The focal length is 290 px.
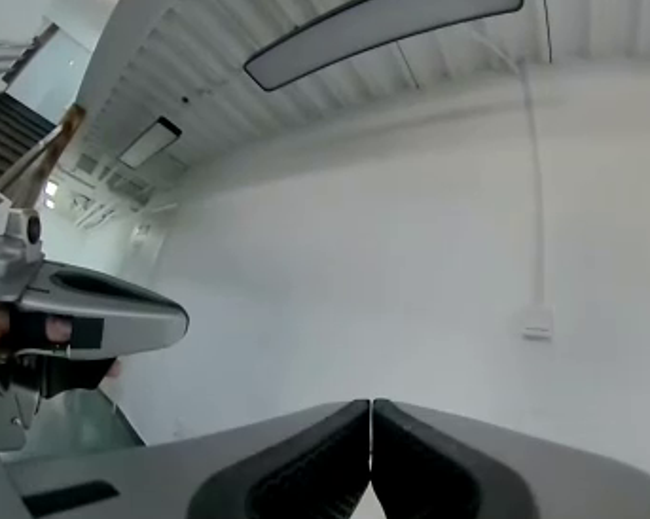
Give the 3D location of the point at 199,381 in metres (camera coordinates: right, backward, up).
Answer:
(-0.734, -1.561, -0.691)

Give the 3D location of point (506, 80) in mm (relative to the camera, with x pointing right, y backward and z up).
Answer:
(832, -1071, 872)

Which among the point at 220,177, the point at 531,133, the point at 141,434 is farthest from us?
the point at 220,177

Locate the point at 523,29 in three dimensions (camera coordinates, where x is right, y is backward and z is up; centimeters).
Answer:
(84.0, -89.2, 105.5)

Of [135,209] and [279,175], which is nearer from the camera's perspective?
[279,175]

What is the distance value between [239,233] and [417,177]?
1.173 meters

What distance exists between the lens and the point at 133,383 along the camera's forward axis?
2105 millimetres

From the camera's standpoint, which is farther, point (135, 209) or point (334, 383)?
point (135, 209)

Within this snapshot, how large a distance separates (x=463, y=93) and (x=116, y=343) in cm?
157.0

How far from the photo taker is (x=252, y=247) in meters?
1.696

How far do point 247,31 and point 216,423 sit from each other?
6.881 ft

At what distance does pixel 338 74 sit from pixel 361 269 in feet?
3.858

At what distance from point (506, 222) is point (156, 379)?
2.325 m

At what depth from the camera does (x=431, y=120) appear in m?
1.249

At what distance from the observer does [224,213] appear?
2.093 m

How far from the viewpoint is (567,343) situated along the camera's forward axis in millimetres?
622

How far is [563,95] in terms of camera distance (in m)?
0.867

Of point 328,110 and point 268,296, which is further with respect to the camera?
point 328,110

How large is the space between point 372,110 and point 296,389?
1505 millimetres

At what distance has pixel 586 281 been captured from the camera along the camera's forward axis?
64.0cm

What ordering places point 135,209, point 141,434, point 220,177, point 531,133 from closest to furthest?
point 531,133 → point 141,434 → point 220,177 → point 135,209

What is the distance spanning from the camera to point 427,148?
47.00 inches

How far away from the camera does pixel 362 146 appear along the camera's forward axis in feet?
4.786
